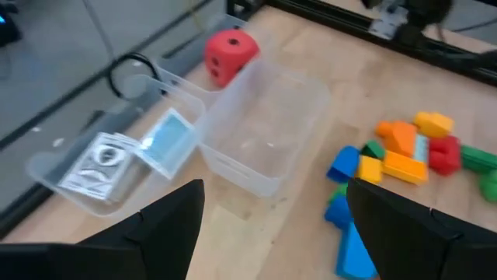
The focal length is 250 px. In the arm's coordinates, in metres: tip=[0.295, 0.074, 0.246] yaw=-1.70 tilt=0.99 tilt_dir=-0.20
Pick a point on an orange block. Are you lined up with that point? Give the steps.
Orange block: pixel (397, 131)
Spot straight below the gripper: (238, 279)
Error right in the picture ≈ 0.258 m
Error up in the picture ≈ 0.214 m
Picture right, in the arm's axes = (cos(yaw), sin(yaw)) = (cos(-1.70), sin(-1.70)) = (-0.129, -0.992)
Picture up, in the arm's axes = (-sin(yaw), cos(yaw)) = (0.992, -0.129)
Move = error right · picture right + error up · picture up = 0.258 · (-0.129, -0.992) + 0.214 · (0.992, -0.129) = (0.179, -0.284) m
Target = tip + move = (0.295, 0.074) + (0.179, -0.284) = (0.474, -0.210) m
Distance to move = √(0.179² + (-0.284)²) = 0.336 m
Lined up (within 0.02 m)? 0.336 ≥ 0.02, so no
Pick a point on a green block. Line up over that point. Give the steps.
Green block: pixel (373, 150)
Spot straight below the gripper: (238, 279)
Error right in the picture ≈ 0.206 m
Error up in the picture ≈ 0.177 m
Picture right, in the arm's axes = (cos(yaw), sin(yaw)) = (cos(-1.70), sin(-1.70)) = (-0.129, -0.992)
Picture up, in the arm's axes = (-sin(yaw), cos(yaw)) = (0.992, -0.129)
Move = error right · picture right + error up · picture up = 0.206 · (-0.129, -0.992) + 0.177 · (0.992, -0.129) = (0.149, -0.227) m
Target = tip + move = (0.295, 0.074) + (0.149, -0.227) = (0.444, -0.153) m
Distance to move = √(0.149² + (-0.227)²) = 0.272 m
Lined up to begin with (within 0.02 m)? 0.272 ≥ 0.02, so no
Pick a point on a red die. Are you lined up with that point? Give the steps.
Red die: pixel (231, 47)
Spot straight below the gripper: (238, 279)
Error right in the picture ≈ -0.027 m
Error up in the picture ≈ 0.345 m
Picture right, in the arm's axes = (cos(yaw), sin(yaw)) = (cos(-1.70), sin(-1.70)) = (-0.129, -0.992)
Picture up, in the arm's axes = (-sin(yaw), cos(yaw)) = (0.992, -0.129)
Move = error right · picture right + error up · picture up = -0.027 · (-0.129, -0.992) + 0.345 · (0.992, -0.129) = (0.346, -0.018) m
Target = tip + move = (0.295, 0.074) + (0.346, -0.018) = (0.641, 0.056) m
Distance to move = √(0.346² + (-0.018)²) = 0.346 m
Lined up (within 0.02 m)? 0.346 ≥ 0.02, so no
